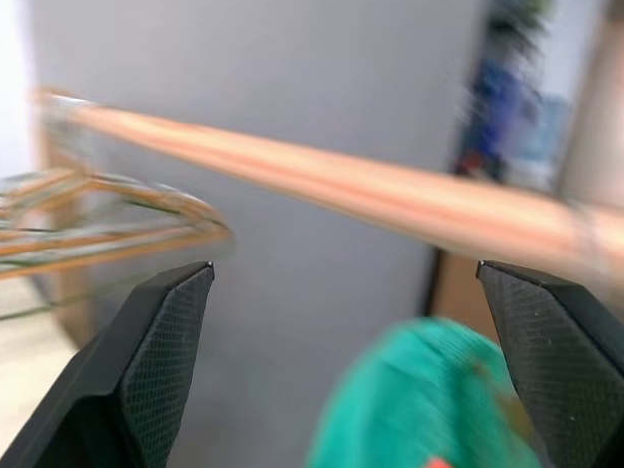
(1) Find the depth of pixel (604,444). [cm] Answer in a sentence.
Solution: Judging by eye, pixel (604,444) is 6.3 cm from the camera.
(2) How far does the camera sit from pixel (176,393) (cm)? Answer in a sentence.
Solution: Pixel (176,393) is at a depth of 7.7 cm.
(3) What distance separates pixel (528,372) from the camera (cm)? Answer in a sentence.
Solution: The distance from the camera to pixel (528,372) is 8.3 cm.
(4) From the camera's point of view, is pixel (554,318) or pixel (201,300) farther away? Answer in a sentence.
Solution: Comparing pixel (554,318) and pixel (201,300), the more distant object is pixel (201,300).
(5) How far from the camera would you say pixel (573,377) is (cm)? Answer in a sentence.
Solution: The z-distance from the camera to pixel (573,377) is 6.9 cm.
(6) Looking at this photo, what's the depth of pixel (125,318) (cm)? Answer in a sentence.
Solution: The depth of pixel (125,318) is 7.0 cm.
